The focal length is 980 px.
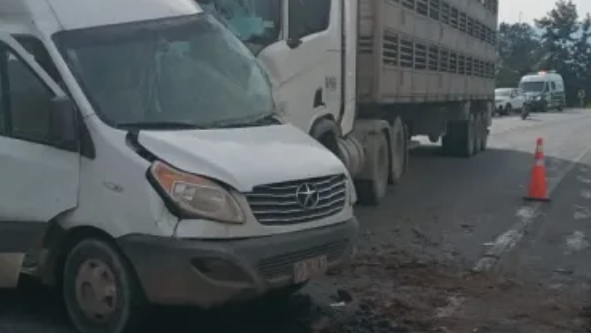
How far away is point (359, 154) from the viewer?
12.0 metres

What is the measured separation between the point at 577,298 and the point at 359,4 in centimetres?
577

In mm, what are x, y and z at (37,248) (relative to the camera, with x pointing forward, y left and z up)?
(6152, 1636, -523)

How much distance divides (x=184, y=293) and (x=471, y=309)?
2562 mm

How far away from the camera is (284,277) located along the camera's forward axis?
5947mm

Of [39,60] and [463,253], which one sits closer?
[39,60]

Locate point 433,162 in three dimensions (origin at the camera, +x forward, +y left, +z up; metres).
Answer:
(20.07, -2.79, 0.09)

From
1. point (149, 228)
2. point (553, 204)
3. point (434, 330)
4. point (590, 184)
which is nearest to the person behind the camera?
point (149, 228)

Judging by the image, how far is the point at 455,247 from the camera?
32.7 feet

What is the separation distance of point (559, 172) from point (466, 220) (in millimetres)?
7434

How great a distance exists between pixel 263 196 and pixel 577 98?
76342mm

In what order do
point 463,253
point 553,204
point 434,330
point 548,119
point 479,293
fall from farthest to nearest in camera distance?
point 548,119, point 553,204, point 463,253, point 479,293, point 434,330

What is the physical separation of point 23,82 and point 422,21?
32.9 ft

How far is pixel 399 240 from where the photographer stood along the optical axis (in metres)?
10.2

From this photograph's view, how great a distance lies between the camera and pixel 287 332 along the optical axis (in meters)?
6.42

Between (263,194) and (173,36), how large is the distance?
1.47 metres

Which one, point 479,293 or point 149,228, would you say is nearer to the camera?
point 149,228

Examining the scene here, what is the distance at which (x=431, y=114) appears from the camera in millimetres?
17799

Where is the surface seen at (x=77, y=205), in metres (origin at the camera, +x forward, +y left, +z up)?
(5.92, 1.33, -0.24)

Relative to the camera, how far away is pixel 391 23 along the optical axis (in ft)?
43.2

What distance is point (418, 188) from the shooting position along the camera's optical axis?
49.6 ft

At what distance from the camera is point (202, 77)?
664cm
